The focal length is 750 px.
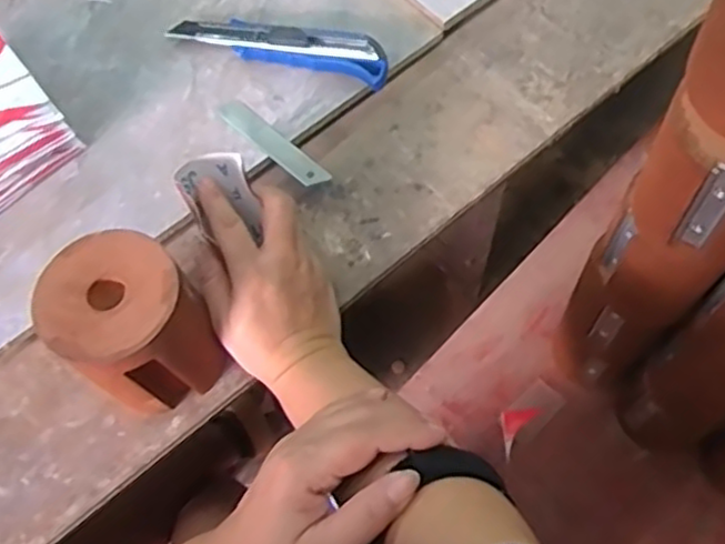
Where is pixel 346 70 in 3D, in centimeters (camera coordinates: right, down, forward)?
(-1.1, -14.7, 54.6)

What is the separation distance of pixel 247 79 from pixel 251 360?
0.228 meters

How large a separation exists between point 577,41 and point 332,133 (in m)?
0.205

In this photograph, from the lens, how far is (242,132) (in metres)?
0.542

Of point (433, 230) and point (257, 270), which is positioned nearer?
point (257, 270)

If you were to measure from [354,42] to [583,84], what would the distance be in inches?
6.83

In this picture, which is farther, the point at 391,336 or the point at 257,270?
the point at 391,336

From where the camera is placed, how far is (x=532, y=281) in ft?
2.439

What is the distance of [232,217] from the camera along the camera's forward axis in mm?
456

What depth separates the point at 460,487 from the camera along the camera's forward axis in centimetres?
34.4

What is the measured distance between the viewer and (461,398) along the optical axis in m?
0.702

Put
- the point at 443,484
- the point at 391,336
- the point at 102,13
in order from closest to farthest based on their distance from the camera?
the point at 443,484
the point at 102,13
the point at 391,336

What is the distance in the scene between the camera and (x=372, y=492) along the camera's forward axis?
34.1 centimetres

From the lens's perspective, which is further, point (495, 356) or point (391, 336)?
point (391, 336)

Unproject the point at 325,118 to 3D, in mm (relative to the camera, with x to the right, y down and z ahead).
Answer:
(-26, -112, 546)

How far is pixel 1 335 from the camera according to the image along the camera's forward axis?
1.614ft

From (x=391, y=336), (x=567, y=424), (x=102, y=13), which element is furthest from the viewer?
(x=391, y=336)

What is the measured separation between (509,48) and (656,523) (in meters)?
0.428

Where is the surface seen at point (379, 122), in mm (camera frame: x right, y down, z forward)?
(13, -112, 558)

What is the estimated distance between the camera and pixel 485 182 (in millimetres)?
528

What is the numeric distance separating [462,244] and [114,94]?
51.4cm

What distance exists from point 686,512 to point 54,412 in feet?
1.693

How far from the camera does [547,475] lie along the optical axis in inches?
25.75
